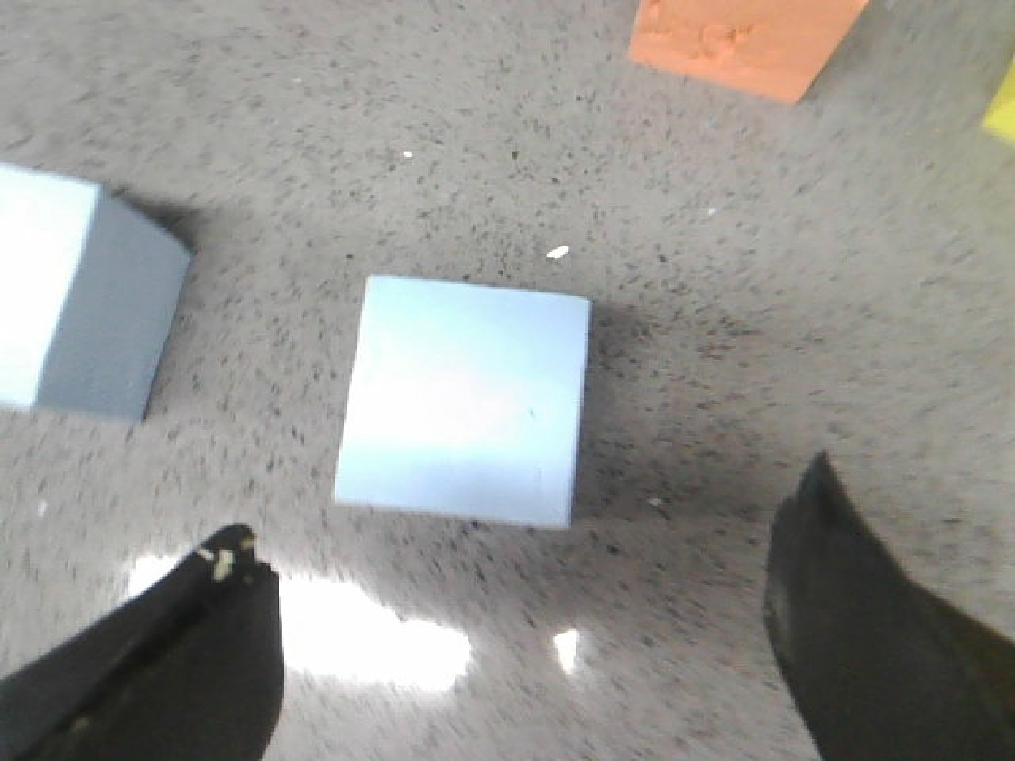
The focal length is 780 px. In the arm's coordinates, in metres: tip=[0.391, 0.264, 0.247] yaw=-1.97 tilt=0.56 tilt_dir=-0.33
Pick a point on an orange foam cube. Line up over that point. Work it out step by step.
Orange foam cube: pixel (766, 48)
Spot straight below the gripper: (540, 544)
Error right in the image ≈ 0.075 m
Error up in the image ≈ 0.149 m
Image right, in the arm's axes = (cos(yaw), sin(yaw)) = (cos(-1.97), sin(-1.97)) = (-0.389, -0.921)
Image up, in the arm's axes = (-sin(yaw), cos(yaw)) = (0.921, -0.389)
Move = error right × image right + error up × image up = 0.075 × (-0.389, -0.921) + 0.149 × (0.921, -0.389) = (0.108, -0.127) m
Goal = tip + move = (0.391, 0.264) + (0.108, -0.127) = (0.499, 0.137) m
Distance to move = √(0.108² + (-0.127)²) = 0.167 m
Lined up already (within 0.02 m)? 0.167 ≥ 0.02, so no
